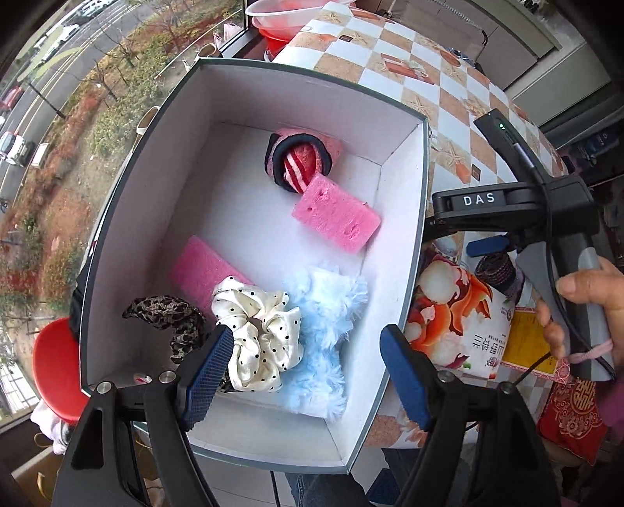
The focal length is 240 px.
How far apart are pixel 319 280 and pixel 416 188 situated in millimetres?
102

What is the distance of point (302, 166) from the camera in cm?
19.5

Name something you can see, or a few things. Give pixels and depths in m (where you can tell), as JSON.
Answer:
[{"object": "leopard scrunchie", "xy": [171, 312], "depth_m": 0.146}, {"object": "open box", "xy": [405, 273], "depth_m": 0.143}, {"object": "red stool", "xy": [58, 367]}, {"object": "white dotted scrunchie", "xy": [257, 327], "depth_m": 0.172}]

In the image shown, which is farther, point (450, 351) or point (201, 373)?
point (450, 351)

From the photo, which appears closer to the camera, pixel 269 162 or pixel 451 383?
pixel 451 383

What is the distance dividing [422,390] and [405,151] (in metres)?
0.194

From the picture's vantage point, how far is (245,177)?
0.225m

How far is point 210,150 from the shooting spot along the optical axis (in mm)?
222

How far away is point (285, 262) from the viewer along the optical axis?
0.731ft

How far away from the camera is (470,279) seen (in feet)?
0.589

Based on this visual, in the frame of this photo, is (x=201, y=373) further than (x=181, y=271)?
No

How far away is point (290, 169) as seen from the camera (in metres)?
0.196

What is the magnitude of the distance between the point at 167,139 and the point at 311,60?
0.818 feet

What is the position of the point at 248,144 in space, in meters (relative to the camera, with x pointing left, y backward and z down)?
(0.062, -0.227, -0.129)

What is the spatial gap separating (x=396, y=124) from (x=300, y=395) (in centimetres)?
24.4

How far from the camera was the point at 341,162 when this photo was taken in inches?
9.41

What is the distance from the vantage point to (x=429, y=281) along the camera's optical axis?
0.572 ft

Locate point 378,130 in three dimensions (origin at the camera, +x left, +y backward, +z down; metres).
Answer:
(-0.067, -0.190, -0.126)
